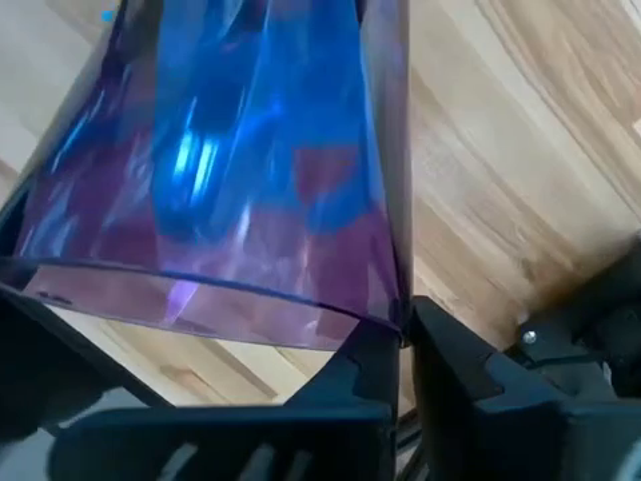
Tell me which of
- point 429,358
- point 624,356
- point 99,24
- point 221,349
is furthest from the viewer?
point 221,349

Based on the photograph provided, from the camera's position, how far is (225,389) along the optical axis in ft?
1.371

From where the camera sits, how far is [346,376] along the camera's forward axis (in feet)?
0.213

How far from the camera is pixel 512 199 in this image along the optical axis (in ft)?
0.958

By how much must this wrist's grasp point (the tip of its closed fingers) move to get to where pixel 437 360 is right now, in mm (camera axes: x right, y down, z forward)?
(-2, 2, -34)

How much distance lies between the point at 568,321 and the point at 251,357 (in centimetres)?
26.5

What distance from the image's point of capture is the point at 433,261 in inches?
12.74

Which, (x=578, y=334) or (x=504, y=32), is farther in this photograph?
(x=578, y=334)

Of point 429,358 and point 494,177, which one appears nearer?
point 429,358

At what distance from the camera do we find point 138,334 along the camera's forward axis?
41.2 cm

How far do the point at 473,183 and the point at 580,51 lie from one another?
0.103m

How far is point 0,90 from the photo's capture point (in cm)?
34.3

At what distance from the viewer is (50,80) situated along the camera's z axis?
13.09 inches

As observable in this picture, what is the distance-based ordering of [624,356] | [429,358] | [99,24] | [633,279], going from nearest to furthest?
1. [429,358]
2. [624,356]
3. [633,279]
4. [99,24]

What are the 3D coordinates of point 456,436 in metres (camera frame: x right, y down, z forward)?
(0.021, 0.030, 0.065)

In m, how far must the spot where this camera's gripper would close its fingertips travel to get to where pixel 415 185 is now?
0.210

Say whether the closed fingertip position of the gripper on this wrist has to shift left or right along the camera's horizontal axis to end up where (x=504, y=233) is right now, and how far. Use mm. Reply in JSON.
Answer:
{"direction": "right", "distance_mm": 112}

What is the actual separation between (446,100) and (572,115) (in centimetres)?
8.2

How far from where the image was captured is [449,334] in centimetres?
7.9

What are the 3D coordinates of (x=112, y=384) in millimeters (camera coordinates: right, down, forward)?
(-201, 140, 443)

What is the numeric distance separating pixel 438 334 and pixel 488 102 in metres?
0.238

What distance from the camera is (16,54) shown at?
1.081 feet

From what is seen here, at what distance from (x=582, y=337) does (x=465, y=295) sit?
88mm

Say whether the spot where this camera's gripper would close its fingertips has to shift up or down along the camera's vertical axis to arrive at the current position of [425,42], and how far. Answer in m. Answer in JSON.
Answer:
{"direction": "up", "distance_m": 0.144}

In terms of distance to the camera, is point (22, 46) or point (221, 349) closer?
point (22, 46)

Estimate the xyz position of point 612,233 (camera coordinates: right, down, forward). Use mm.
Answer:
(207, -5, 285)

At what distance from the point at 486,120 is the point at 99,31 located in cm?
27.0
